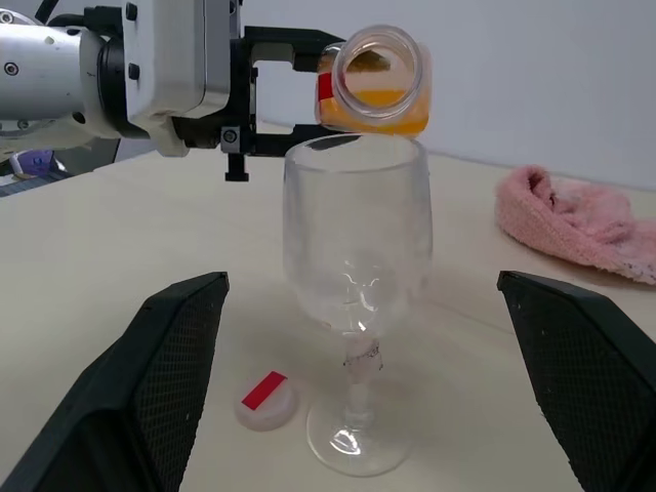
distance the white cap at column 268, row 398 to pixel column 84, row 101: 18.7 centimetres
distance pixel column 36, row 65 to pixel column 502, row 235: 41.1 centimetres
distance pixel column 624, row 420 to pixel column 349, row 116: 14.6 centimetres
distance pixel column 152, row 86 to pixel column 398, row 385: 22.1 centimetres
which farther pixel column 84, row 101 or pixel column 152, row 86: pixel column 84, row 101
